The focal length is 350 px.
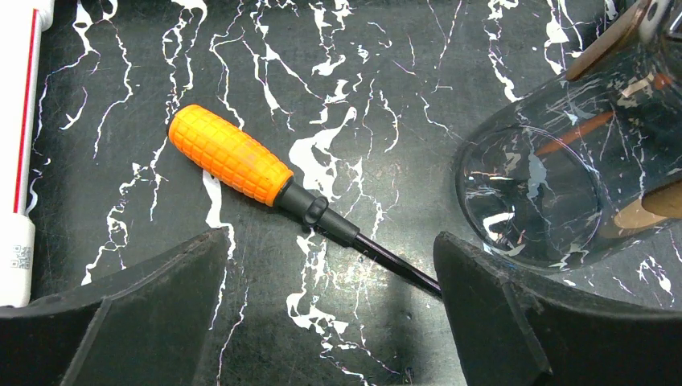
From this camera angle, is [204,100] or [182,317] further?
[204,100]

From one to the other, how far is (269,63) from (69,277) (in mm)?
155

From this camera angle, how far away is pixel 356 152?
0.636ft

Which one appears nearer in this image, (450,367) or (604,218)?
(604,218)

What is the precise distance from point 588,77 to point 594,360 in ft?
0.327

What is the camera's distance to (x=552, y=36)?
230mm

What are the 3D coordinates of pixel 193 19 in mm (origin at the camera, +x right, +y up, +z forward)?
(-89, 111, 216)

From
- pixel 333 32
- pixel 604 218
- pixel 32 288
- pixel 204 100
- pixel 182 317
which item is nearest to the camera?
pixel 182 317

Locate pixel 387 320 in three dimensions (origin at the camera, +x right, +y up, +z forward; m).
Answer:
(0.025, -0.060, 0.167)

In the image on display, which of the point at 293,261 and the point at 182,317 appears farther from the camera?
the point at 293,261

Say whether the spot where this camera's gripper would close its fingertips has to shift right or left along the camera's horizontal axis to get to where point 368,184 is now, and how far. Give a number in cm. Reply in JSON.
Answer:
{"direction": "right", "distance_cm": 2.1}

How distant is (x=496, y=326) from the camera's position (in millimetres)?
94

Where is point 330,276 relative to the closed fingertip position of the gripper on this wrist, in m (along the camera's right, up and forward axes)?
(0.000, -0.022, 0.022)

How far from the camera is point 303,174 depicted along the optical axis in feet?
0.616

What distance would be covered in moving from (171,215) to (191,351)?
0.082m

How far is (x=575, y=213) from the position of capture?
0.462 ft

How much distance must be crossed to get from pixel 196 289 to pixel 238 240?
5.6 cm

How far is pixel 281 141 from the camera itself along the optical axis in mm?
193

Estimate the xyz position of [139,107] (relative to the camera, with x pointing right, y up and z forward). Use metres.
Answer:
(-0.110, 0.050, 0.194)

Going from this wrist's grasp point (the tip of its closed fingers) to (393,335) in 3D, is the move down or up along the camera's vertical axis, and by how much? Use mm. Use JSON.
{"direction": "down", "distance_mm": 48}

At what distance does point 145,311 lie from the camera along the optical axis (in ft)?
0.285

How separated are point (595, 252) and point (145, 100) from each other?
24.2 cm

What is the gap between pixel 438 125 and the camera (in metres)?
0.203

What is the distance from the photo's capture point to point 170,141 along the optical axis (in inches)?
6.76

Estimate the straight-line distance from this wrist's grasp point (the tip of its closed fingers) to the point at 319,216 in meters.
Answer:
0.022

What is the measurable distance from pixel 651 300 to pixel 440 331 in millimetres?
114

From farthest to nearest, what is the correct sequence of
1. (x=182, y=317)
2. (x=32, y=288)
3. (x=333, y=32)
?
(x=333, y=32)
(x=32, y=288)
(x=182, y=317)
